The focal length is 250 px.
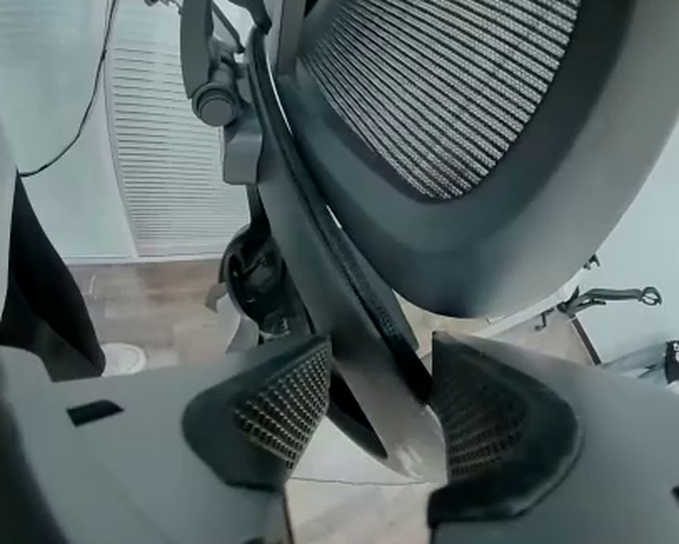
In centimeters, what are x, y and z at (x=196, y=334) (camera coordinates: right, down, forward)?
(-56.2, 26.0, 97.7)

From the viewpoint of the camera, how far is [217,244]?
1157 millimetres

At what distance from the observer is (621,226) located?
1531mm

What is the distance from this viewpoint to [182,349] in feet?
3.03

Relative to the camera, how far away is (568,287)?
0.86 m

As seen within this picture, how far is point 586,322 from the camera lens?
2.01 metres

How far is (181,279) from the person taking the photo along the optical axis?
1.05 metres

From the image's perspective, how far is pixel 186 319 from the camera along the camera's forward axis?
987 mm

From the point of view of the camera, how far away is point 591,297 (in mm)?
1483

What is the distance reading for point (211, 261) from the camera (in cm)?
117.3
